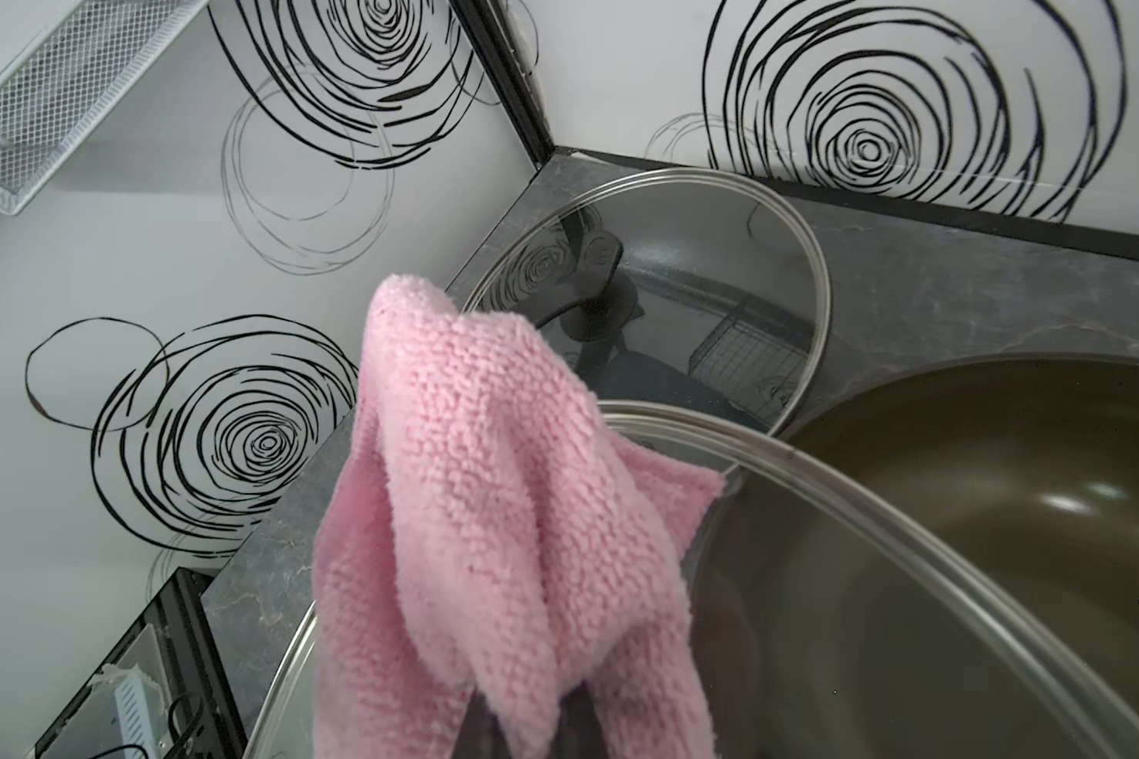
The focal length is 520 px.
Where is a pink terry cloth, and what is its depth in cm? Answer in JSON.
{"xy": [504, 536], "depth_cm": 8.2}
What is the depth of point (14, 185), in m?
0.403
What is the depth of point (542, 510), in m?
0.088
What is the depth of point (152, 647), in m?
0.618
